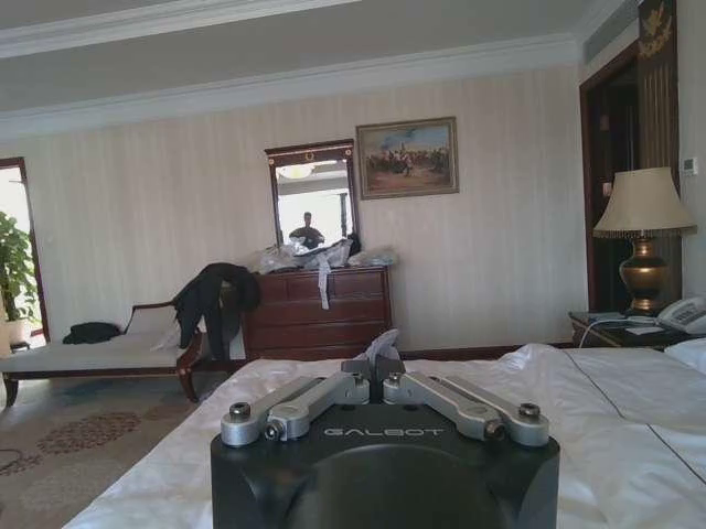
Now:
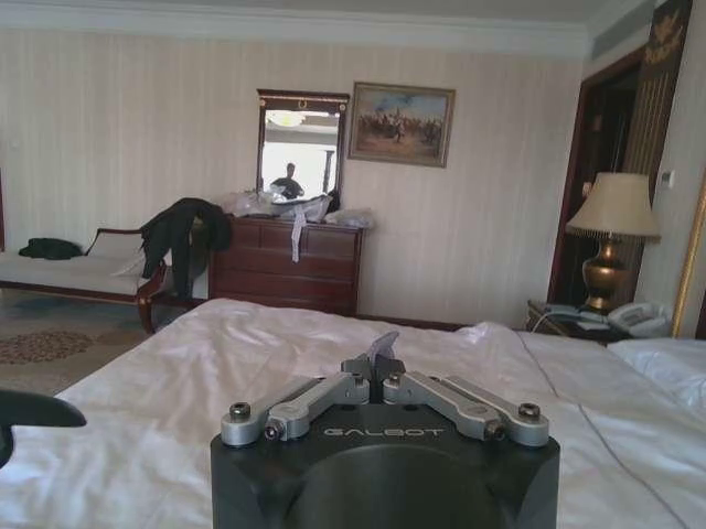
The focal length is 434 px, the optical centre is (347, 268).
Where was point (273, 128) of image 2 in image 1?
[285, 182]
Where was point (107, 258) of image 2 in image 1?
[144, 333]
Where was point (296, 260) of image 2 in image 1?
[326, 308]
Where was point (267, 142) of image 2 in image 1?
[281, 196]
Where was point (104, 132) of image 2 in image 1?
[128, 214]
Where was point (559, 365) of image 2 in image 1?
[617, 380]
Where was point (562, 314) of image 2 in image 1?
[608, 322]
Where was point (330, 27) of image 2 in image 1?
[324, 80]
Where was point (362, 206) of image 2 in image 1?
[383, 244]
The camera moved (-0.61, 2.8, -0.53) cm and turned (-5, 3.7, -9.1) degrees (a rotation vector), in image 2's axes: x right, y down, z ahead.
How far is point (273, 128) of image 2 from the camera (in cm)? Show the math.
Match in image 1: (285, 182)
Lens distortion: small
With the camera's turn undone = (285, 182) rotated by (5, -3.7, 9.1) degrees = (272, 129)
Parallax in x = 272 - 273 = -1 px, too small to triangulate
Depth ≈ 356.3 cm
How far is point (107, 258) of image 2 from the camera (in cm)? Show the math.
Match in image 1: (144, 333)
Lens distortion: small
With the camera's turn undone = (144, 333) rotated by (5, -3.7, 9.1) degrees = (105, 260)
Parallax in x = 105 - 107 = -2 px, too small to triangulate
Depth ≈ 375.7 cm
